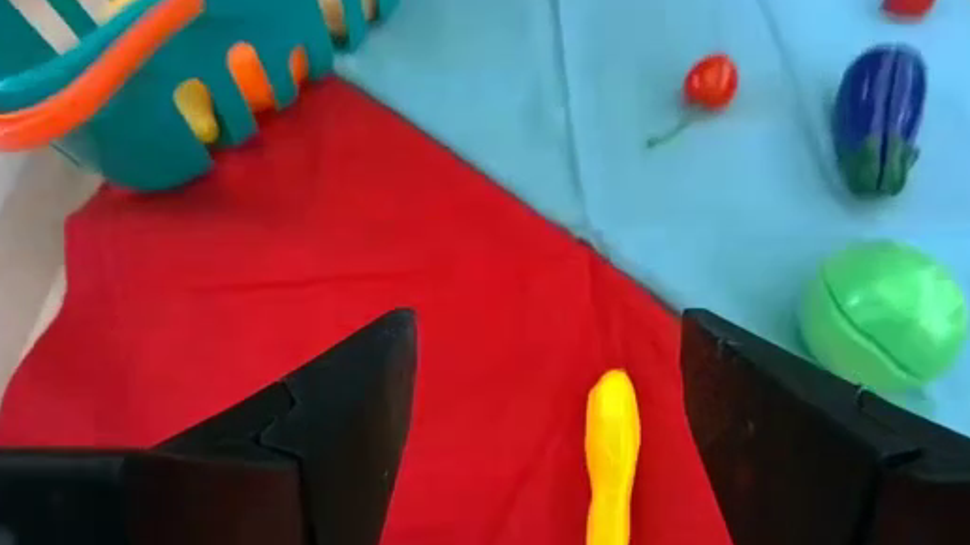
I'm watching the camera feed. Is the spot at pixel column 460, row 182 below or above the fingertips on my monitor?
Above.
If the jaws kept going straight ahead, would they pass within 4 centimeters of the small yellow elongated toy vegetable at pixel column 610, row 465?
Nope.
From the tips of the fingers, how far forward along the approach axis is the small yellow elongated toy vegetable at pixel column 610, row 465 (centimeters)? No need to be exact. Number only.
6
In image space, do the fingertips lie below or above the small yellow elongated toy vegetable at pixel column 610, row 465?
Above.
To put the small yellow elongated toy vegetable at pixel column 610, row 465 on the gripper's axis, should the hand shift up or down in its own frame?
down
